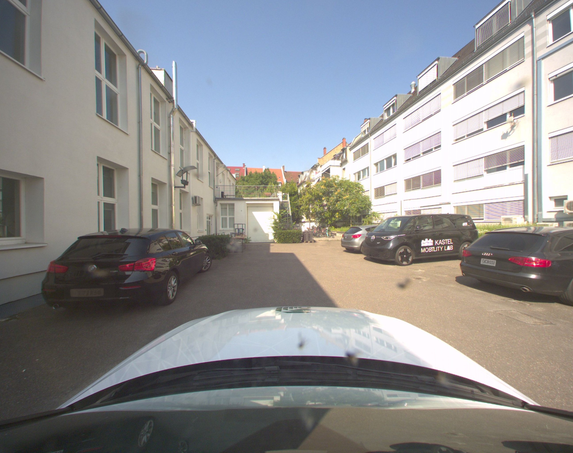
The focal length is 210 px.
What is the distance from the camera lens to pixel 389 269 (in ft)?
23.7

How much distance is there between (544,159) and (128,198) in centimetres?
1971

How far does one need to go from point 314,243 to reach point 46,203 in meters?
14.9

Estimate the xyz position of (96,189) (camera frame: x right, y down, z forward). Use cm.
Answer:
(-557, -100, 615)

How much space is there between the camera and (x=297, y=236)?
17.9m

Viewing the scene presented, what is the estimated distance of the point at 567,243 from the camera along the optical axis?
13.8 ft

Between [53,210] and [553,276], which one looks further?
[53,210]

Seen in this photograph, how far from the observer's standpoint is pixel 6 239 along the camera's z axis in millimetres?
4359

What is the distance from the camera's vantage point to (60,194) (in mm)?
5112

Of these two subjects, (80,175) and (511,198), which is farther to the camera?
(511,198)

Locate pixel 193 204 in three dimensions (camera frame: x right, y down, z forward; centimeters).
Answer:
(-615, -129, 1364)

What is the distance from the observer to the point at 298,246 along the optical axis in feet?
50.2

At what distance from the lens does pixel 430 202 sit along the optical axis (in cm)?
1852

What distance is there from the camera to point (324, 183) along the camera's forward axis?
26.1 meters

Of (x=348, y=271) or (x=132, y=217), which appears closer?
(x=348, y=271)

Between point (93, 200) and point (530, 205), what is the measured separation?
1984 cm

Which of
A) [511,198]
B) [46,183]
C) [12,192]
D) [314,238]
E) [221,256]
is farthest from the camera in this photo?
[314,238]

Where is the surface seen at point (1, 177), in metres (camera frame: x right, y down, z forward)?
(-5.90, -0.95, 4.37)

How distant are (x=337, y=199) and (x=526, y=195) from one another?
16.3m

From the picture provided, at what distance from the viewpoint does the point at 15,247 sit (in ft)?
13.6

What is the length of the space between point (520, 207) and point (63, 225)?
20.2 m

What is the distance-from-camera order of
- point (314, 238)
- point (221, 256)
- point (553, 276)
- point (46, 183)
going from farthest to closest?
1. point (314, 238)
2. point (221, 256)
3. point (46, 183)
4. point (553, 276)

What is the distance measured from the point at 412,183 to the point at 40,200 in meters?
23.7
